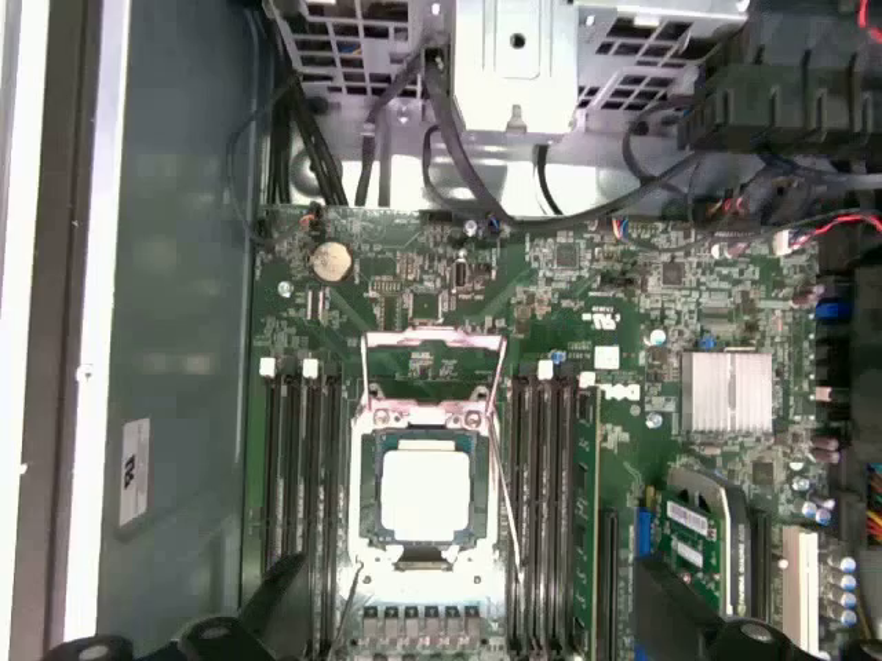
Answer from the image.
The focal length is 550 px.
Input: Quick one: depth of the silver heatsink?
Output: 11.1 in, roughly.
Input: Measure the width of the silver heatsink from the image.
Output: Around 1.9 in, I'd say.
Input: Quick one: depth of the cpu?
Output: I'd estimate 10.4 in.
